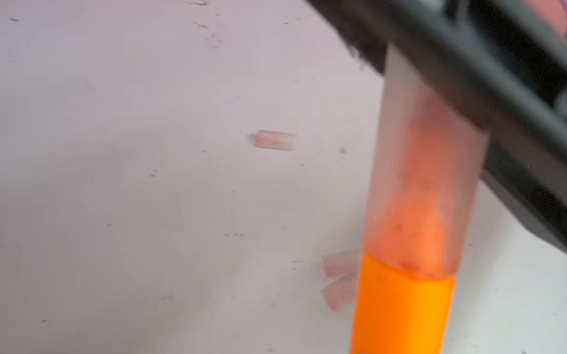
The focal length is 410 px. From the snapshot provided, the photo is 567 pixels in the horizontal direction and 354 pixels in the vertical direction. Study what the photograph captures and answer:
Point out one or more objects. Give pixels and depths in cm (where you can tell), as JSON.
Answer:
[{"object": "translucent pen cap", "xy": [419, 171]}, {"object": "neon orange pen", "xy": [395, 340]}, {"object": "table", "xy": [78, 268], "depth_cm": 28.8}]

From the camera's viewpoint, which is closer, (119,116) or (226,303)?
(226,303)

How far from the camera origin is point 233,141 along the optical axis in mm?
394

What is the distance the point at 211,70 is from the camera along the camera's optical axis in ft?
1.512

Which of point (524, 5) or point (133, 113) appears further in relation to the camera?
point (133, 113)

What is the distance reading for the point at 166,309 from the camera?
0.277 m

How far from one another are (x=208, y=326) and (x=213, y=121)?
195 millimetres

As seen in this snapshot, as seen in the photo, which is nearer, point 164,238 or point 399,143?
point 399,143

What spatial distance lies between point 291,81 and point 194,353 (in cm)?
30.6

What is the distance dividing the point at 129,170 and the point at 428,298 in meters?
0.327

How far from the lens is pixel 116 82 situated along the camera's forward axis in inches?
16.40

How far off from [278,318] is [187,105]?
0.721 ft

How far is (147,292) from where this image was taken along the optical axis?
0.930 feet

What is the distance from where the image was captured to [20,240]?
29.5cm

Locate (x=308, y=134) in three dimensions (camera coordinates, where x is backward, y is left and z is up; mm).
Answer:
(-421, -29, 40)

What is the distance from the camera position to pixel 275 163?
0.386 m

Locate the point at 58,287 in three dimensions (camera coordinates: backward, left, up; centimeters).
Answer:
(-27.8, 13.4, -6.5)

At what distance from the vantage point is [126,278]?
0.946ft
